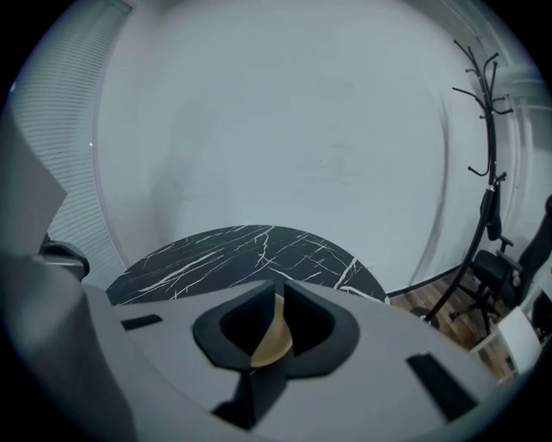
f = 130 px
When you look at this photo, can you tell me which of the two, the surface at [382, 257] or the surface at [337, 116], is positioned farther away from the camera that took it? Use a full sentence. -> Between the surface at [382, 257] and the surface at [337, 116], the more distant from the lens is the surface at [382, 257].
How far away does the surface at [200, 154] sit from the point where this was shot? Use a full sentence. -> The picture puts the surface at [200, 154] at a depth of 533 millimeters.
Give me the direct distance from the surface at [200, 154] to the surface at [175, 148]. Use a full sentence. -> Taking depth into account, the surface at [200, 154] and the surface at [175, 148] are 173 millimeters apart.
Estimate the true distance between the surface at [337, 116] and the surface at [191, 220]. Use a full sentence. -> In the real scene, the surface at [337, 116] and the surface at [191, 220] are separated by 873 millimeters, point to point.
